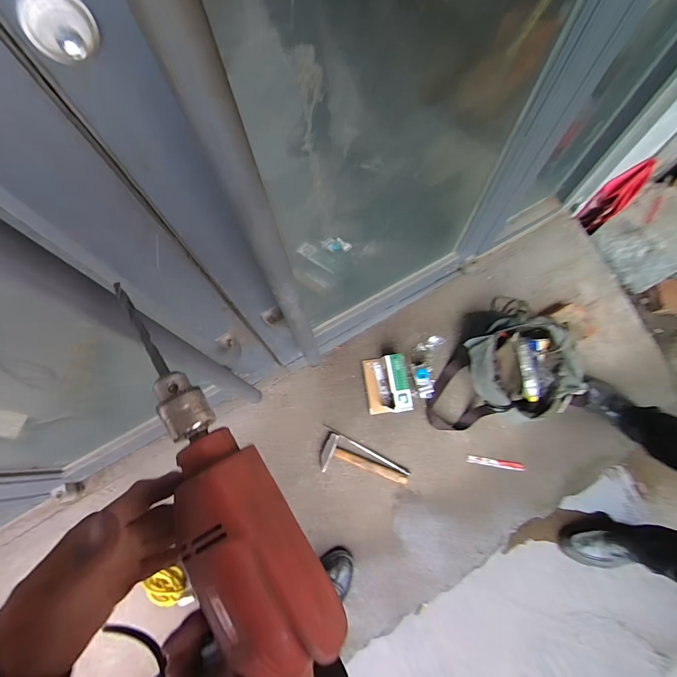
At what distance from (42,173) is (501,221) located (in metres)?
0.869

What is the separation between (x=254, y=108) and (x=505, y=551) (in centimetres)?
157.2

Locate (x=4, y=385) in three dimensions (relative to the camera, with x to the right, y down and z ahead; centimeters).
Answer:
(-90.8, 12.9, 98.2)

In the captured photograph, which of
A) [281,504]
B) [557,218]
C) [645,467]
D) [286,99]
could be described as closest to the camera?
[281,504]

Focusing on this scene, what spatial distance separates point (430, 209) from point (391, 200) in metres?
0.135

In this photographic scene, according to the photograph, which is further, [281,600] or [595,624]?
[595,624]

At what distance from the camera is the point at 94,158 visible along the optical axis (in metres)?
0.307

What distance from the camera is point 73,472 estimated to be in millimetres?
848

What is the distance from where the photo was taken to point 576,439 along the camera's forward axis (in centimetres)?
101.2

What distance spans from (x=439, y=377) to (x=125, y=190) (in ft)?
2.822

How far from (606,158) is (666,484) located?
2.394 ft

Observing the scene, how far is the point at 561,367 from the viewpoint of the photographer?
809 mm

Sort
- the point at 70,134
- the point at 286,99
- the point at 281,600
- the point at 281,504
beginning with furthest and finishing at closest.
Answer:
the point at 286,99 → the point at 70,134 → the point at 281,504 → the point at 281,600

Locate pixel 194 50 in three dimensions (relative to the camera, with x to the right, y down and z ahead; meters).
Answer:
(-0.082, -0.163, 0.205)

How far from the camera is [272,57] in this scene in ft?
3.994

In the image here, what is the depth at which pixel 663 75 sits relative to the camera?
618 millimetres

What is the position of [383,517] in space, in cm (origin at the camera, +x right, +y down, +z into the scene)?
(11.5, 46.2, 93.4)

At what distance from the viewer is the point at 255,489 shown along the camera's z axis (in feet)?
0.769

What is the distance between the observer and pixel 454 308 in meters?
1.032

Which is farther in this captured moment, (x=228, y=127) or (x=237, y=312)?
(x=237, y=312)

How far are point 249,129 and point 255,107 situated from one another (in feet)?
0.250

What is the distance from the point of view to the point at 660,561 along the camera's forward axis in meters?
0.742

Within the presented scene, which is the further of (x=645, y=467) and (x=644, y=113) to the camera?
(x=645, y=467)
